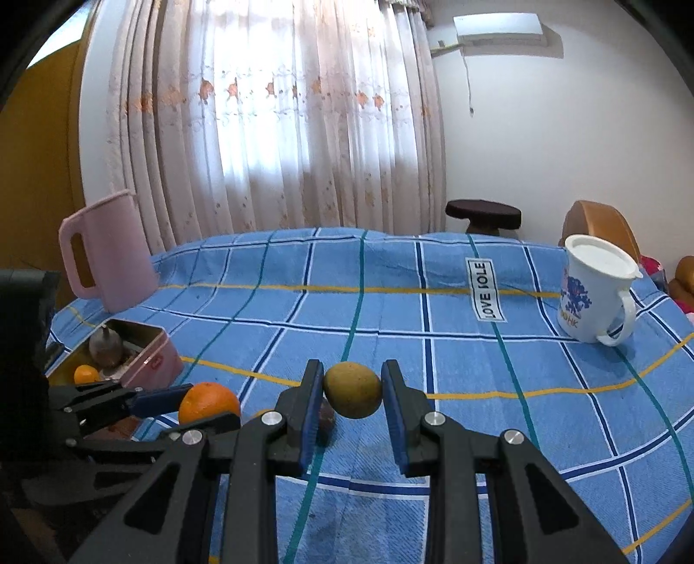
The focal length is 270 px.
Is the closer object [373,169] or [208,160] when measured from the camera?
[208,160]

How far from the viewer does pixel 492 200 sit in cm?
201.1

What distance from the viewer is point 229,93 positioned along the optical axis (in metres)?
0.84

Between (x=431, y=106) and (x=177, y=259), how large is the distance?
2.28 meters

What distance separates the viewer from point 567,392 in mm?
161

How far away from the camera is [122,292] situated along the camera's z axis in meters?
0.36

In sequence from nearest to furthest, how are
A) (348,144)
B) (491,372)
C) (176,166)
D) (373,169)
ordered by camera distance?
1. (491,372)
2. (176,166)
3. (348,144)
4. (373,169)

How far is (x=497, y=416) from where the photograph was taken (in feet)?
0.53

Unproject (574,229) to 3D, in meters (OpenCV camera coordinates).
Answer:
(1.233, -0.378, 1.036)

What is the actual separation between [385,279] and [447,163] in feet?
7.58

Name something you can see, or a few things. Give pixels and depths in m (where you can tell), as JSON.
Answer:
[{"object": "dark stool", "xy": [483, 215], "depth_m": 1.645}, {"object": "pink jug", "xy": [106, 251]}, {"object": "tin", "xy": [152, 358], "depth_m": 0.192}, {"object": "small yellow-green fruit", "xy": [352, 396], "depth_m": 0.110}]

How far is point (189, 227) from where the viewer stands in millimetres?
939

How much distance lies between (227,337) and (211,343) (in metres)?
0.02

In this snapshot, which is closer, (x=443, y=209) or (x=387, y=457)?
(x=387, y=457)

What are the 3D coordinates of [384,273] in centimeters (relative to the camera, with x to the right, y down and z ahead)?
(4.4, -3.3, 33.9)

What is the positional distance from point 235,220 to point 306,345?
1.04m

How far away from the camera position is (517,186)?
1.80 m

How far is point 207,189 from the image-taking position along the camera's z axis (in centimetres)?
95.0
